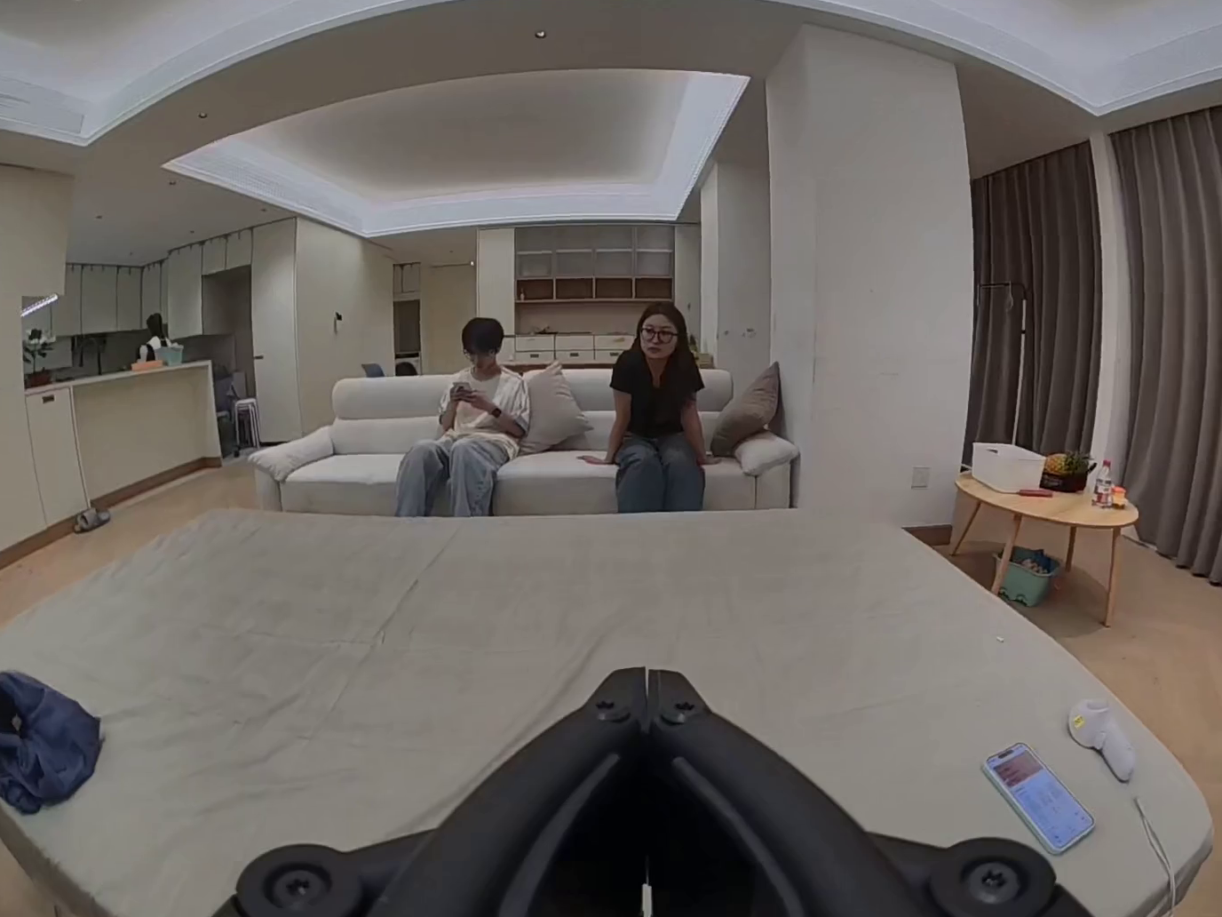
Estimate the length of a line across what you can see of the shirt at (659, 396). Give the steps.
Real span ≈ 33.5 cm
Endpoints: (611, 386), (686, 402)
Span in the image = √((686 - 611)² + (402 - 386)²) = 77 px
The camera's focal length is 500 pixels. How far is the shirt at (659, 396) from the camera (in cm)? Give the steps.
Depth = focal length × real span / span in the image = 500 × 33.5 / 77 = 217.5 cm
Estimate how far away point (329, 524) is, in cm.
115.7
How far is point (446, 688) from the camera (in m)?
0.584
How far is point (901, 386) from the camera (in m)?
1.959
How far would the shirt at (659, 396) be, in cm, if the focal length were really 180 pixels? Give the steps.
Depth = focal length × real span / span in the image = 180 × 33.5 / 77 = 78.3 cm
